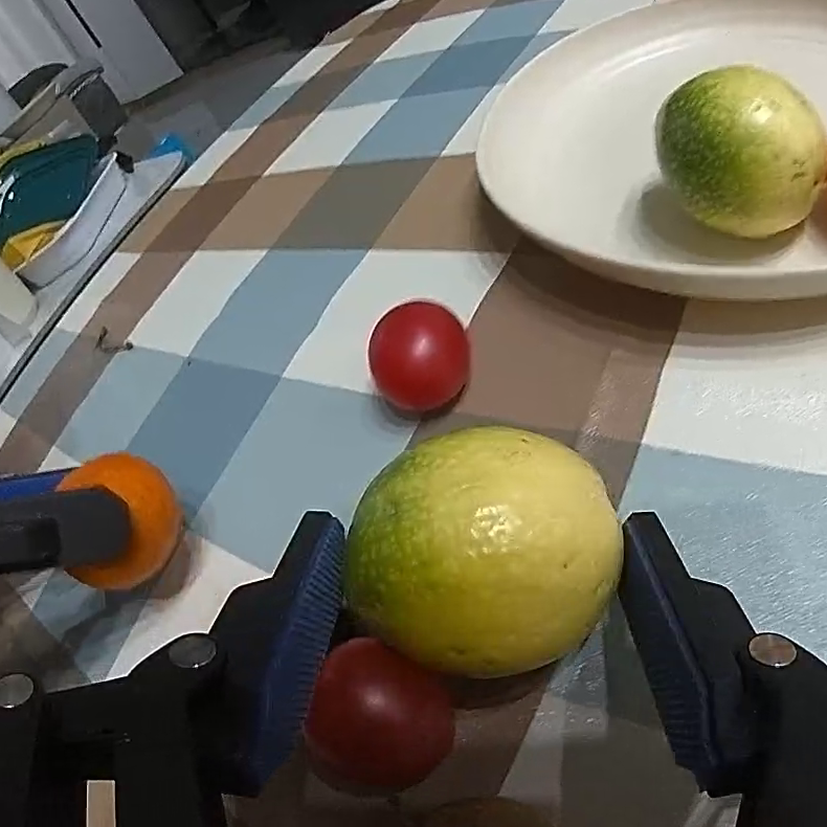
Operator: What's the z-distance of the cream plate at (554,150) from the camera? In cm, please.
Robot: 23.6 cm.
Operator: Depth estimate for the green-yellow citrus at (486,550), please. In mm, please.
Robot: 97 mm.
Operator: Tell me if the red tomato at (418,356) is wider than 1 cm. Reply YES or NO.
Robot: YES.
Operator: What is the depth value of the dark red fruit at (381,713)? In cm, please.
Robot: 10.8 cm.
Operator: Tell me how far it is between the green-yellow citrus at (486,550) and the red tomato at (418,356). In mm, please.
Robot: 83 mm.
